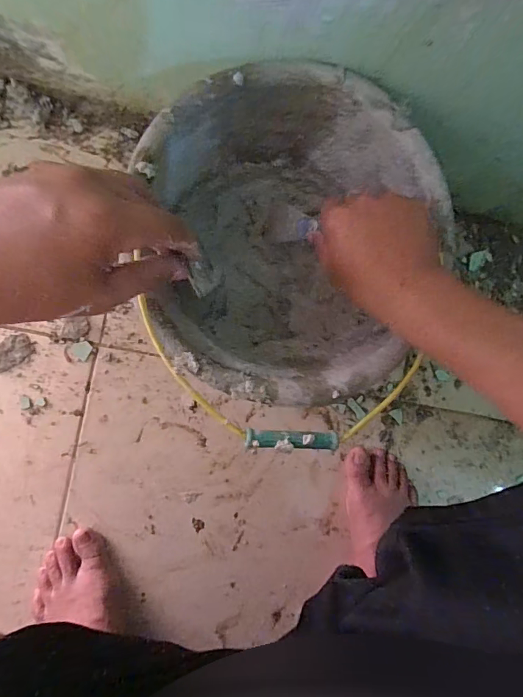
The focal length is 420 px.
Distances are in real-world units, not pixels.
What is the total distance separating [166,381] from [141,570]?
23.5cm

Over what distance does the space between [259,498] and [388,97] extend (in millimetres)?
461

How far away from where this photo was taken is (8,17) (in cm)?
39.4

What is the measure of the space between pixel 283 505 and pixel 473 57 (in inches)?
19.71

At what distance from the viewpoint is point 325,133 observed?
41.4cm

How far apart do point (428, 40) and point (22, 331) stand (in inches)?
19.57

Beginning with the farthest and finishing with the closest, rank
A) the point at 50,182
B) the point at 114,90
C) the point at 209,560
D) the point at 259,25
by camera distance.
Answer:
the point at 209,560 > the point at 114,90 > the point at 259,25 > the point at 50,182

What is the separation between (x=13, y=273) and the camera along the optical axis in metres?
0.197

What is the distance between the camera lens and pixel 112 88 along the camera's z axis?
471 mm

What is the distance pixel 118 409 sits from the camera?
1.702ft

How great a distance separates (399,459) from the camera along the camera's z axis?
1.887 feet

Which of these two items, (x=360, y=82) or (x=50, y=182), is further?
(x=360, y=82)

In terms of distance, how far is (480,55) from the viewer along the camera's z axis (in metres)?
0.326

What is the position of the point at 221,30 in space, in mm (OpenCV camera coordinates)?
(-33, -263, 351)

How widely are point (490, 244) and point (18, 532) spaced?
0.713 m

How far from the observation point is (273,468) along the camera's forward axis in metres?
0.548

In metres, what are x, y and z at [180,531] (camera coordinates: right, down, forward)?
(-0.102, 0.229, 0.531)

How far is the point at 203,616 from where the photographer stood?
0.530m

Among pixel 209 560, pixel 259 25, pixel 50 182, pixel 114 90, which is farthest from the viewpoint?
pixel 209 560

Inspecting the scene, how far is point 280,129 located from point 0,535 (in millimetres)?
552

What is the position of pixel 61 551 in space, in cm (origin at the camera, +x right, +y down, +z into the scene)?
(-23.6, 23.9, 50.1)

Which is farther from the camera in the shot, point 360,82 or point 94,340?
point 94,340

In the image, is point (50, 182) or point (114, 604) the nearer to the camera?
point (50, 182)
